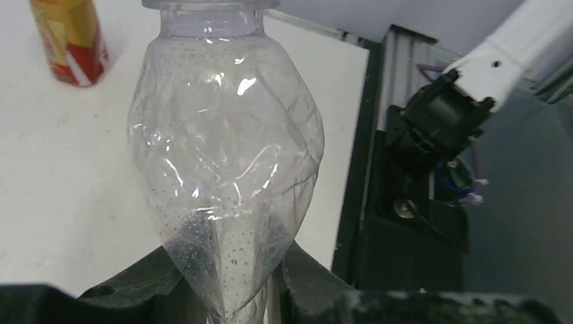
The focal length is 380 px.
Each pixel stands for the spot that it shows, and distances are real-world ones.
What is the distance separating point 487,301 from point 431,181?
0.536 meters

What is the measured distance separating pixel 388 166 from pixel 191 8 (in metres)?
0.476

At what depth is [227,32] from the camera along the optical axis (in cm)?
8.3

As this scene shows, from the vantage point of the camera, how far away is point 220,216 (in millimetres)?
80

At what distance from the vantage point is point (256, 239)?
0.269ft

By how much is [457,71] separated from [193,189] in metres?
0.399

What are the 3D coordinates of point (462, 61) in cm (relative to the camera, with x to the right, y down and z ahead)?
(18.3, -10.5, 41.4)

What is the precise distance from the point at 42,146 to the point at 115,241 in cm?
15.6

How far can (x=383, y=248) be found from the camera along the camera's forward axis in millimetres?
463

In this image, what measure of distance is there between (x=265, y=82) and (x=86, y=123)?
1.470 ft

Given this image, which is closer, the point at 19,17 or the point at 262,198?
the point at 262,198

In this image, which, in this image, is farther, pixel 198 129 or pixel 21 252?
pixel 21 252

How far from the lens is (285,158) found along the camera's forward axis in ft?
0.281

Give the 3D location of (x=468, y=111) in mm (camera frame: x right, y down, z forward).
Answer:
(188, -52, 410)

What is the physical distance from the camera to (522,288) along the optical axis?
1.589 ft

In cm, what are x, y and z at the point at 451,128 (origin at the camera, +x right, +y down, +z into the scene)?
(17.6, -3.5, 42.2)

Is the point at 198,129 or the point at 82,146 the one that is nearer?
the point at 198,129

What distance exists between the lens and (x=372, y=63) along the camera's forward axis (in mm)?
667

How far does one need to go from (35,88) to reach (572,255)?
0.752 meters

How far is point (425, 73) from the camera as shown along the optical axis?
675mm

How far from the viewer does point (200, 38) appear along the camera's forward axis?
0.266ft

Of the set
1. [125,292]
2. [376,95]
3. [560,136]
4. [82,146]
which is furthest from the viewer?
[560,136]

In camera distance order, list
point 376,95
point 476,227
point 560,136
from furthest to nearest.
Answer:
point 560,136 → point 376,95 → point 476,227
